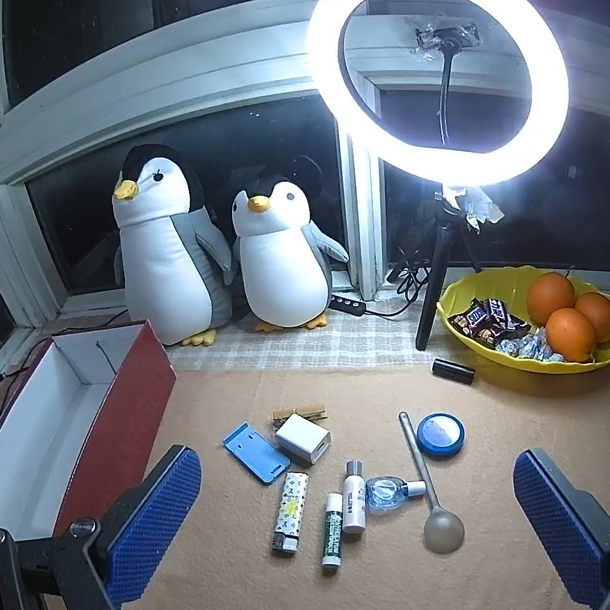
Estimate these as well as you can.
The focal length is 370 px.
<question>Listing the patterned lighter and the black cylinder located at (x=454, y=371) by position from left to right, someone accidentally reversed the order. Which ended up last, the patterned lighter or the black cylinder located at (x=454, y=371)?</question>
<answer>the patterned lighter</answer>
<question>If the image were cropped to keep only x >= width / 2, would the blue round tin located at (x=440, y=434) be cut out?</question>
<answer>no</answer>
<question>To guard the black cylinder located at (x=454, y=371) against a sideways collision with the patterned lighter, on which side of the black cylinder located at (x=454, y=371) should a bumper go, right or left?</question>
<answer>left</answer>
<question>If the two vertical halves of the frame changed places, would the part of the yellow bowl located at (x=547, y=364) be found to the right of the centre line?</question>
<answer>no</answer>
